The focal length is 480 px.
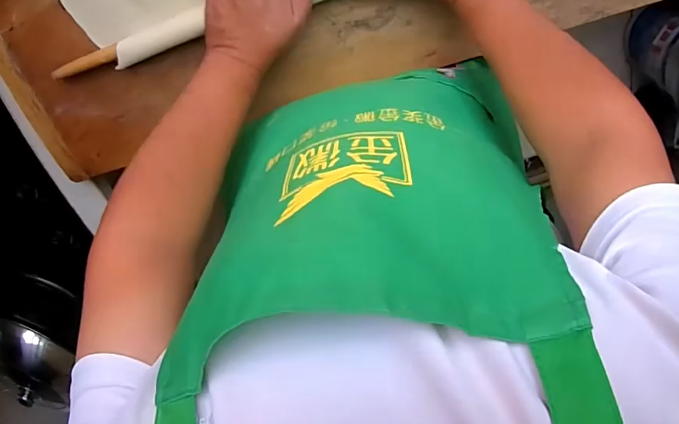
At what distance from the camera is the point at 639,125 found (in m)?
0.301

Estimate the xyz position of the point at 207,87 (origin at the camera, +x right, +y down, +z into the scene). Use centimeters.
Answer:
(-12.1, -11.1, 41.9)

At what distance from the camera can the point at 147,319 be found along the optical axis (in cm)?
30.0

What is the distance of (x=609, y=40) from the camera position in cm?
145.2

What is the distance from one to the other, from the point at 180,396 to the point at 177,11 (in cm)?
40.4

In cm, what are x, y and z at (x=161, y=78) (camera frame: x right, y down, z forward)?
(-22.3, -15.9, 55.3)

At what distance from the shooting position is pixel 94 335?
0.306m

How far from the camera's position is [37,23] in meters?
0.461

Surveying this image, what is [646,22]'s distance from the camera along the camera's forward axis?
1.240m

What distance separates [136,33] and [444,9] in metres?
0.362

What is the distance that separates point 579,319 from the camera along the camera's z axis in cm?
20.1

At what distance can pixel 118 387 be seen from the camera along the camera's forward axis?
25.7cm

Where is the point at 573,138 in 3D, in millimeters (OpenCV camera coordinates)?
(177, -49, 332)

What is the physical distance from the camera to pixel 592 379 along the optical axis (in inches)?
7.06
